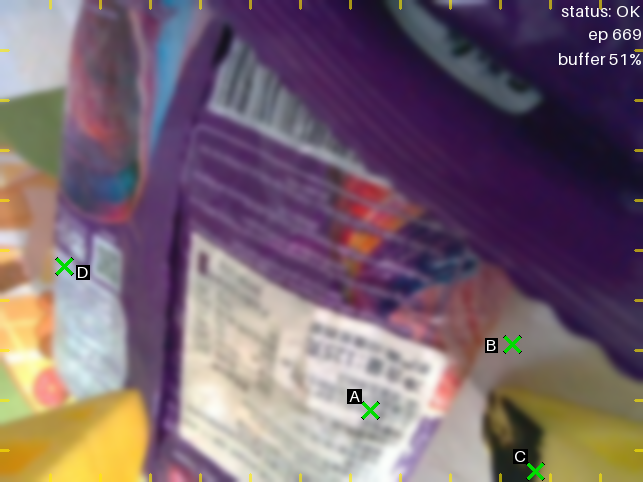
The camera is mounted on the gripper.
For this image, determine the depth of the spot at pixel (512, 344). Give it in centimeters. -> ~8.5 cm
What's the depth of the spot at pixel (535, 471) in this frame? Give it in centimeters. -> ~7.4 cm
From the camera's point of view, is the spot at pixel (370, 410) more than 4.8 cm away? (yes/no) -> Yes
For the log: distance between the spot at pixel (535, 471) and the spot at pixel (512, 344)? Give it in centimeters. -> ~2.2 cm
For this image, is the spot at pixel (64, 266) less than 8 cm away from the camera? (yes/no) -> No
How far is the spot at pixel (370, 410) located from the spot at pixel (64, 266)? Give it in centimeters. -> ~9.2 cm
